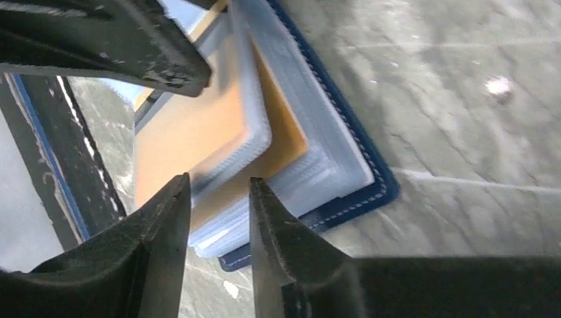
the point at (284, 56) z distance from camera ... 15 centimeters
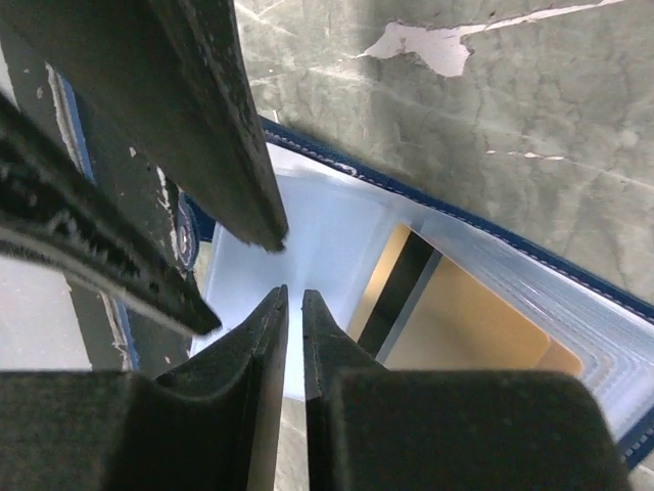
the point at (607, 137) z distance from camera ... 12 centimeters
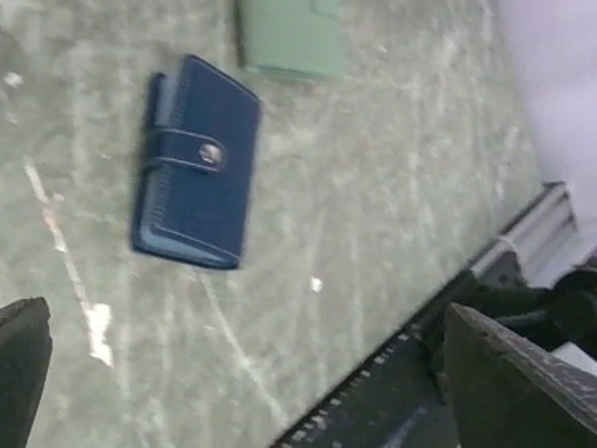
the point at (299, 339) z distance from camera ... 47 centimeters
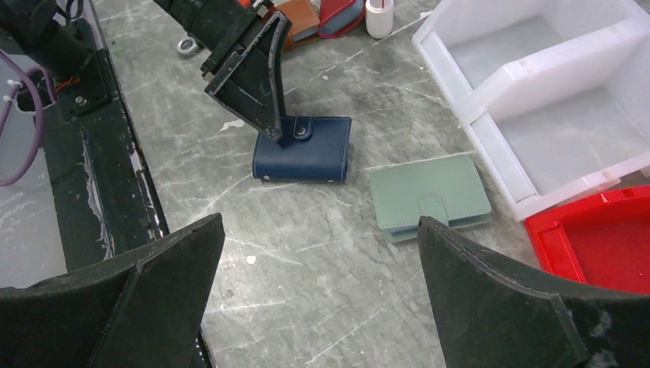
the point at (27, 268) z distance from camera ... 39 centimeters
